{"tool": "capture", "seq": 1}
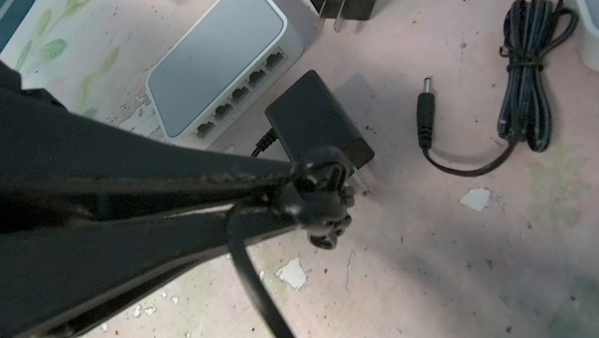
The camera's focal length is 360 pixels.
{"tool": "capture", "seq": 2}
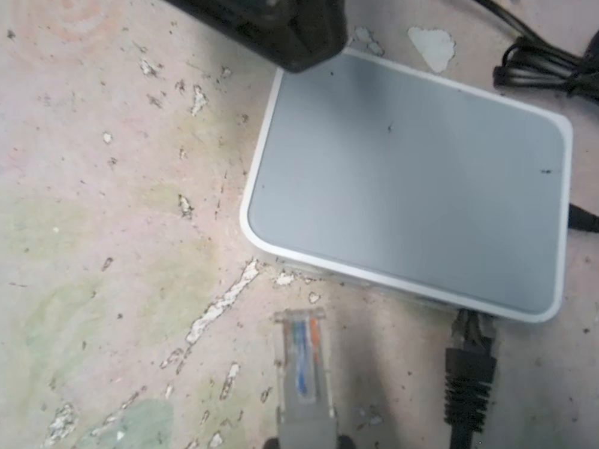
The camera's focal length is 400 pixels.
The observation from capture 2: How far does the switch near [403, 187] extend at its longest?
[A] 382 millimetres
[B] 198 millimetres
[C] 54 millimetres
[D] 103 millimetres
D
